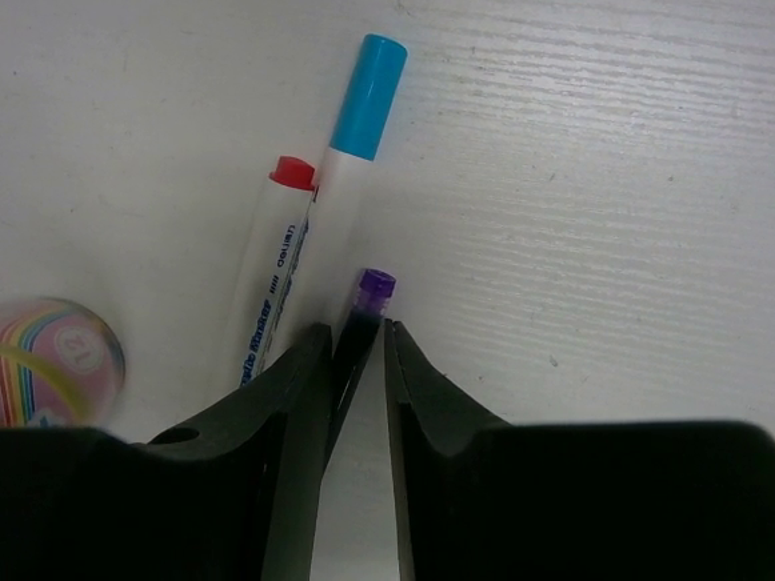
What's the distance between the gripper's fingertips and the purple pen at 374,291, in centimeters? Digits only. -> 1.3
